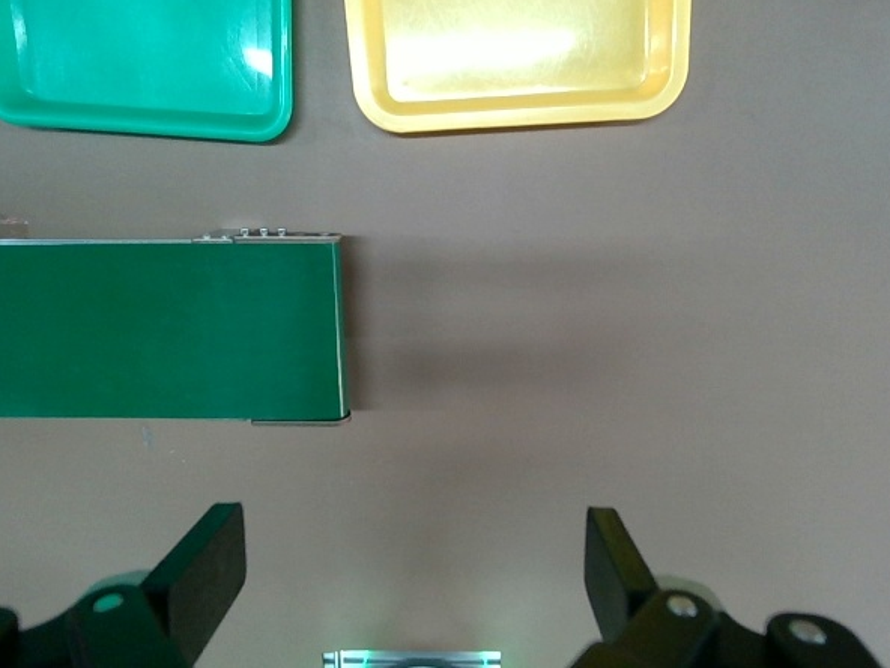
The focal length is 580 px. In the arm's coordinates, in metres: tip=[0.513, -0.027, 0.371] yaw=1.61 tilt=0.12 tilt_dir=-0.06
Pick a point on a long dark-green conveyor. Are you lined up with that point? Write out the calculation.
Long dark-green conveyor: pixel (157, 330)
Spot straight below the gripper: (447, 278)
Gap right in the picture ≈ -0.233 m
Gap up in the picture ≈ -0.026 m
Picture right, in the arm's axes = (cos(yaw), sin(yaw)) = (cos(1.61), sin(1.61)) = (-0.039, 0.999)
Picture up, in the arm's axes = (-sin(yaw), cos(yaw)) = (-0.999, -0.039)
Move = gap right * picture right + gap up * picture up = -0.233 * (-0.039, 0.999) + (-0.026) * (-0.999, -0.039) = (0.035, -0.232) m
New position = tip + move = (0.513, -0.027) + (0.035, -0.232) = (0.548, -0.259) m
Distance to move = sqrt(0.035^2 + (-0.232)^2) = 0.235 m
Lined up (within 0.02 m)? 0.235 >= 0.02, so no
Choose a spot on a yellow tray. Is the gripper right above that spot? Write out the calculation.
Yellow tray: pixel (516, 36)
Spot straight below the gripper: (447, 278)
Gap right in the picture ≈ 0.060 m
Gap up in the picture ≈ 0.201 m
Picture right, in the arm's axes = (cos(yaw), sin(yaw)) = (cos(1.61), sin(1.61)) = (-0.039, 0.999)
Picture up, in the arm's axes = (-sin(yaw), cos(yaw)) = (-0.999, -0.039)
Move = gap right * picture right + gap up * picture up = 0.060 * (-0.039, 0.999) + 0.201 * (-0.999, -0.039) = (-0.203, 0.052) m
New position = tip + move = (0.513, -0.027) + (-0.203, 0.052) = (0.310, 0.025) m
Distance to move = sqrt((-0.203)^2 + 0.052^2) = 0.210 m
Lined up (within 0.02 m)? 0.210 >= 0.02, so no
